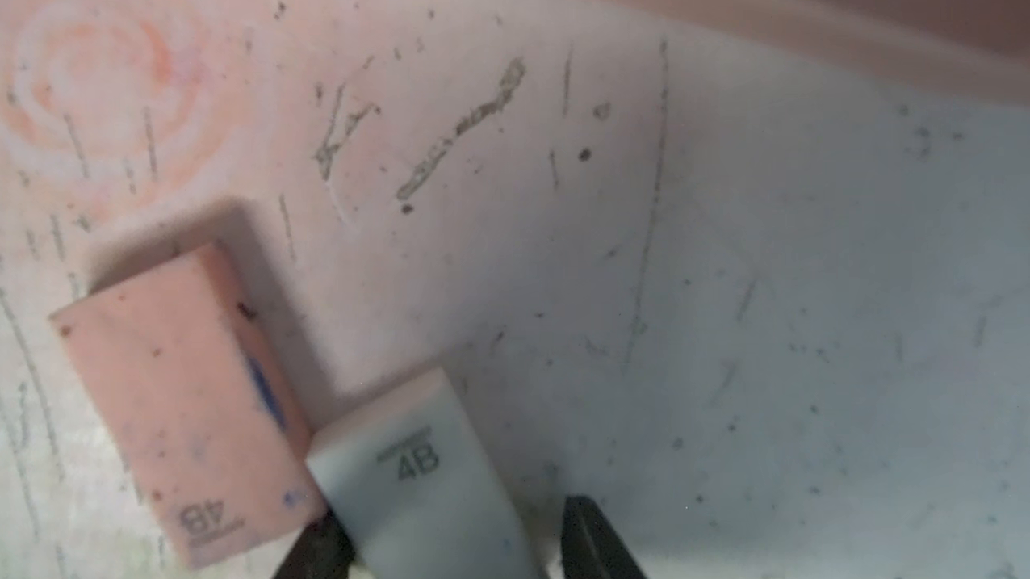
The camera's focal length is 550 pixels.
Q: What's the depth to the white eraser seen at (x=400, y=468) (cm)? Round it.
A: Approx. 9cm
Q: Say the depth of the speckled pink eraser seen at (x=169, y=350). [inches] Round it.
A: Approx. 3in
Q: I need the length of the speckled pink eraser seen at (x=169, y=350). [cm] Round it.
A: Approx. 4cm
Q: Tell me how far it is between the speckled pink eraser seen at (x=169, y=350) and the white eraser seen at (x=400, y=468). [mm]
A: Approx. 39mm
